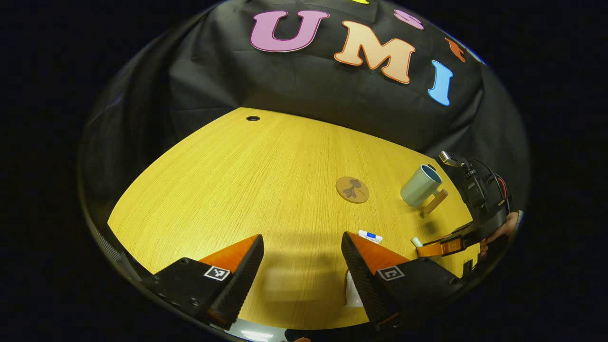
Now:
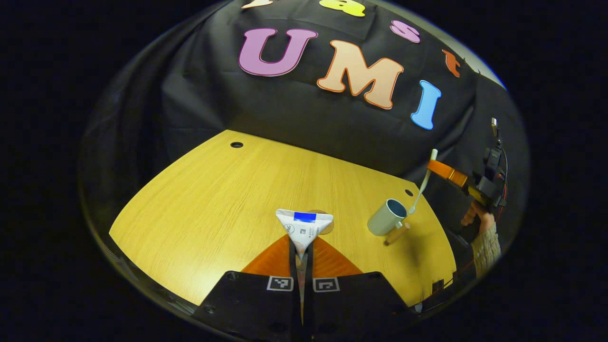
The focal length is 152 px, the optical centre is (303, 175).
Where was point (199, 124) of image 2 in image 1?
[211, 104]
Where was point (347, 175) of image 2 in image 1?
[371, 147]
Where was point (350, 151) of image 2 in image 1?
[372, 124]
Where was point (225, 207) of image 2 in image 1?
[246, 176]
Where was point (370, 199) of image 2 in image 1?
[398, 169]
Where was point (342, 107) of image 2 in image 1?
[361, 80]
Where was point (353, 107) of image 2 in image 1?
[372, 80]
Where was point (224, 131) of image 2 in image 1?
[238, 108]
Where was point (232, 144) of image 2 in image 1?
[247, 118]
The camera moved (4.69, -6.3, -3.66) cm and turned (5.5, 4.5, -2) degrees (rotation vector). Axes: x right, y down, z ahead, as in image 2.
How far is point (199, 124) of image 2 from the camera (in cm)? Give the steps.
Same point in image 1: (211, 104)
Lens distortion: too large to triangulate
Depth by eye ≈ 56.6 cm
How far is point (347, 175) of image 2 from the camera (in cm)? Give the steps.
Same point in image 1: (371, 147)
Lens distortion: too large to triangulate
Depth by eye ≈ 63.4 cm
